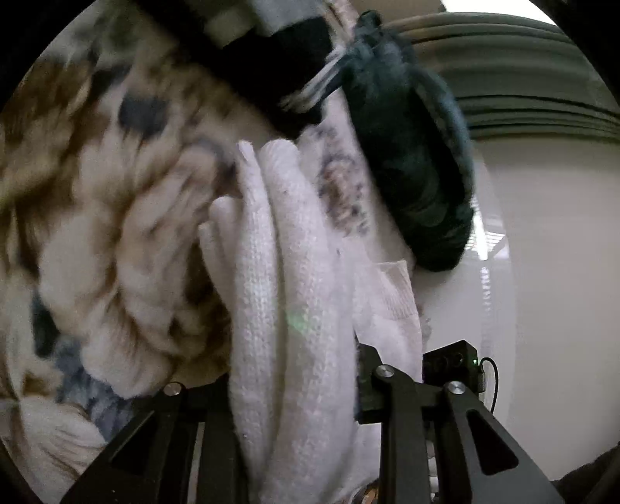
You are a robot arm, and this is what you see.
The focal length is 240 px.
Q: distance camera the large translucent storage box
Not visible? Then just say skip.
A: skip
Q: Locate a dark teal garment and estimate the distance from the camera (centimetres). Not visible? Then just say skip.
A: [411, 155], 46.6 cm
